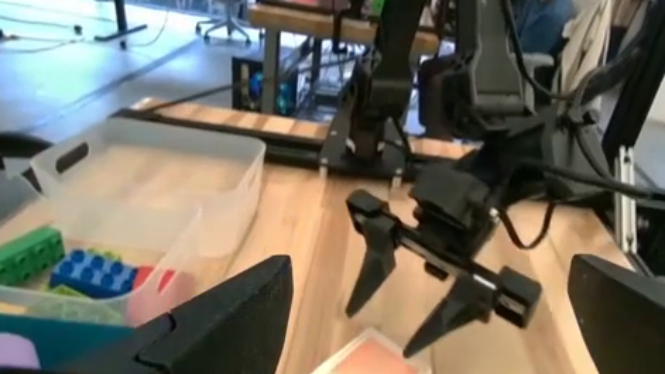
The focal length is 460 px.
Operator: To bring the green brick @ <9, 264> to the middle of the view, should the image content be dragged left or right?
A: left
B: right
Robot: B
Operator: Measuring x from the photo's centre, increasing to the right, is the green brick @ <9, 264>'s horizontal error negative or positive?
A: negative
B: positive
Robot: A
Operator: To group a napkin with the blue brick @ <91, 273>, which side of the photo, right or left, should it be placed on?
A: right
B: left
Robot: B
